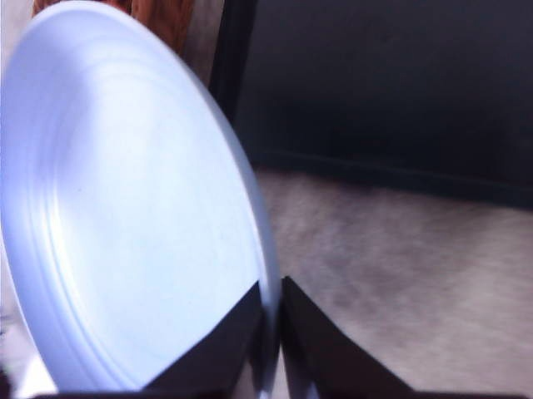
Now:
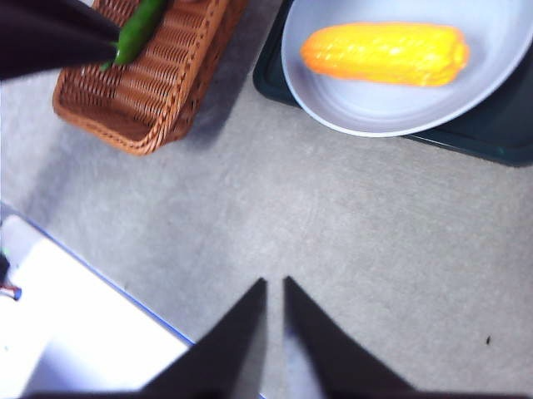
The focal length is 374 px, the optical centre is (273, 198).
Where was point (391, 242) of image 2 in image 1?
[428, 368]
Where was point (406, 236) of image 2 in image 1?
[452, 358]
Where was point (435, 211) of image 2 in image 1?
[490, 314]
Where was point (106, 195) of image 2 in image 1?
hidden
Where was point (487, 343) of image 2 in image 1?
out of view
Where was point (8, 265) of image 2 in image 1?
[12, 386]
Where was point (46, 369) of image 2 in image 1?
out of view
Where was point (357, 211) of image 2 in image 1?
[368, 316]
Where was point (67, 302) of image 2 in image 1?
out of view
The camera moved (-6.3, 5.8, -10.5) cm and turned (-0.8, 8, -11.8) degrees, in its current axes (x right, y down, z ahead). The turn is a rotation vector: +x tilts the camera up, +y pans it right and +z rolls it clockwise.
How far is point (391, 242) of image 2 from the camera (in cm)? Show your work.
Same point in image 1: (428, 368)
Lens distortion: small
Without the rotation = (428, 368) rotated by (0.8, -8, 11.8) degrees = (334, 377)
Shift in y = 377 − 242 = 135 px
Pixels from centre = 377 − 198 = 179 px
Depth = (focal length × move down − pixels from centre × move ahead) / shift = (374 × 5.8 − 179 × (-10.5)) / 135 = (2169.2 − (-1879.5)) / 135 = 4048.7 / 135 = 30.0 cm
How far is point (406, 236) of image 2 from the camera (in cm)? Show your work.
Same point in image 1: (452, 358)
Lens distortion: small
Without the rotation = (452, 358) rotated by (0.8, -8, 11.8) degrees = (358, 371)
Shift in y = 371 − 236 = 135 px
Pixels from centre = 371 − 198 = 173 px
Depth = (focal length × move down − pixels from centre × move ahead) / shift = (374 × 5.8 − 173 × (-10.5)) / 135 = (2169.2 − (-1816.5)) / 135 = 3985.7 / 135 = 29.5 cm
